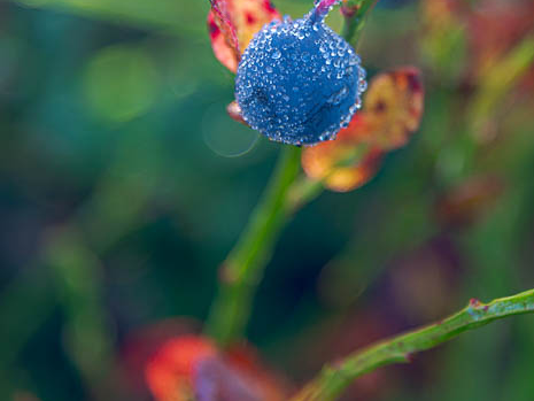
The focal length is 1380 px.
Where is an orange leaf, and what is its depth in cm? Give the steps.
Pixel: (369, 132)
Edge pixels: (322, 182), (419, 75)
Span in the image = sqrt((419 - 322)^2 + (182 - 75)^2) = 144 px
Real span: about 1.0 cm
Depth = focal length * real span / span in the image = 1380 * 1.0 / 144 = 9.6 cm
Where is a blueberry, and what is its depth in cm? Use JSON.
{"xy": [299, 81], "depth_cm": 8.2}
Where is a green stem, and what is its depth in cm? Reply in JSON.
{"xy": [409, 347], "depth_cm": 8.4}
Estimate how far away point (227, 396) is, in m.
0.104
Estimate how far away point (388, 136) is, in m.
0.097
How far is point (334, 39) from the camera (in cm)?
8.3
